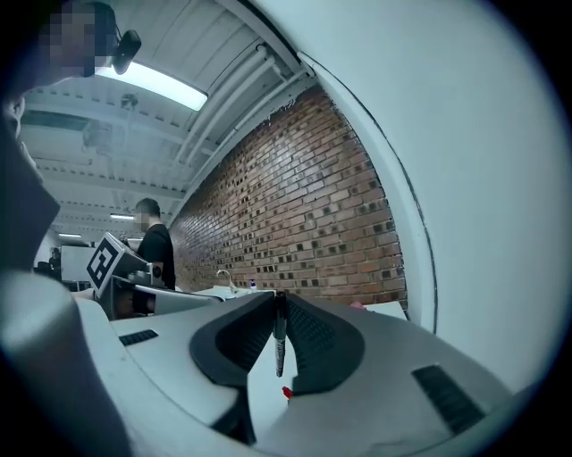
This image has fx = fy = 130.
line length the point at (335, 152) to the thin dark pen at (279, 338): 101 centimeters
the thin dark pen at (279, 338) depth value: 10 centimeters
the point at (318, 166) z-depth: 89 centimeters
